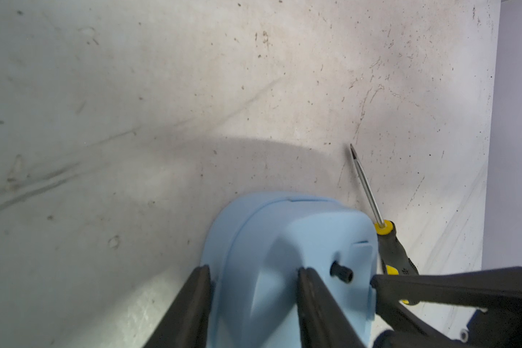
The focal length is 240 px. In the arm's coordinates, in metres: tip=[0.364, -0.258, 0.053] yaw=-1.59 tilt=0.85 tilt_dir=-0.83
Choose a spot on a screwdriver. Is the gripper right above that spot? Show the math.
Screwdriver: pixel (396, 265)
Spot straight below the gripper: (257, 282)
Offset right in the picture ≈ 0.159 m
Offset up in the picture ≈ -0.036 m (measured parallel to the ground, though from here the point appears above the landing spot)
Picture right, in the arm's axes = (cos(yaw), sin(yaw)) = (cos(-1.59), sin(-1.59)) = (-0.019, -1.000)
Picture up, in the arm's axes = (-sin(yaw), cos(yaw)) = (1.000, -0.019)
Move = offset right * picture right + offset up * picture up = 0.159 * (-0.019, -1.000) + (-0.036) * (1.000, -0.019) = (-0.039, -0.158) m
Goal = tip + move = (0.364, -0.258) + (-0.039, -0.158) = (0.325, -0.416) m
Distance to move = sqrt((-0.039)^2 + (-0.158)^2) = 0.163 m
Lined up (within 0.02 m)? 0.163 >= 0.02, so no
